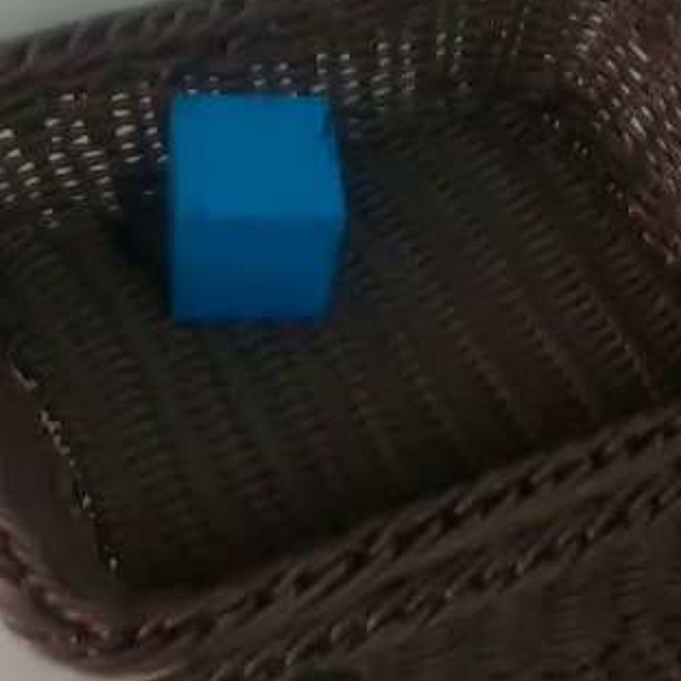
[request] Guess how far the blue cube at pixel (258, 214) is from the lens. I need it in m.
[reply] It's roughly 0.388 metres from the lens.
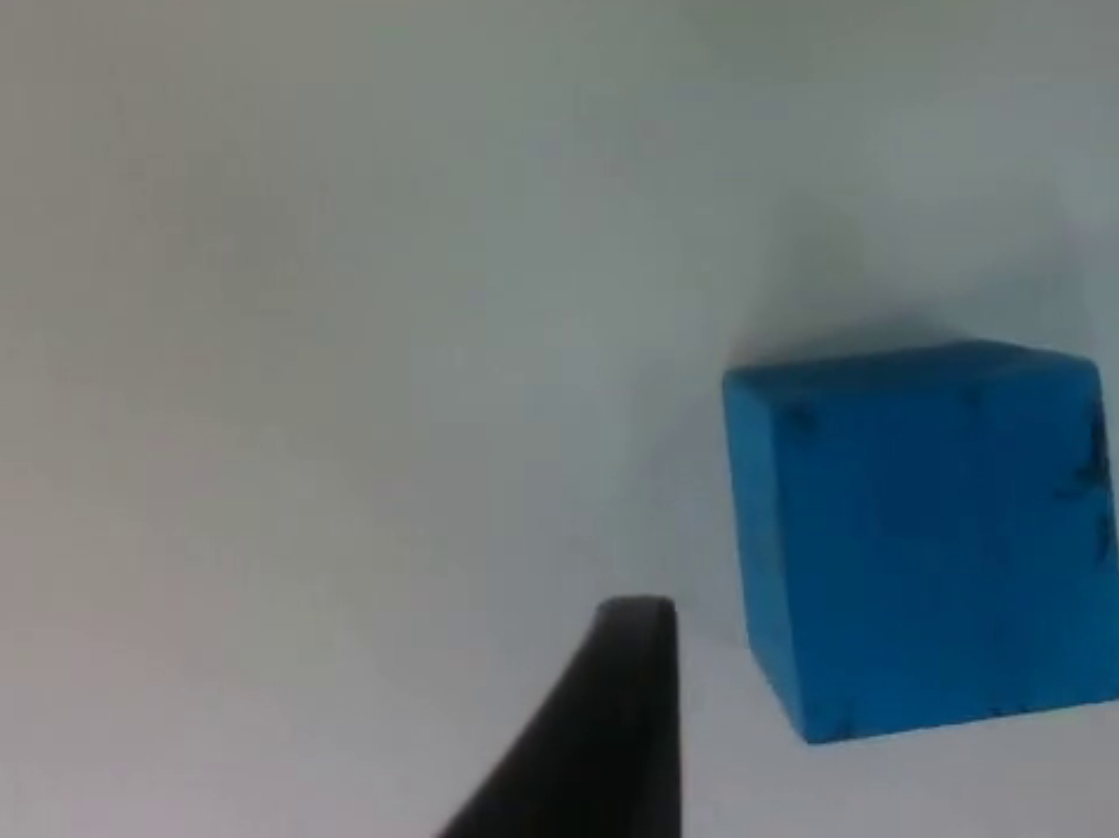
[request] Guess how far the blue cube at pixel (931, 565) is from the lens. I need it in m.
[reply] It's roughly 0.207 metres from the lens.
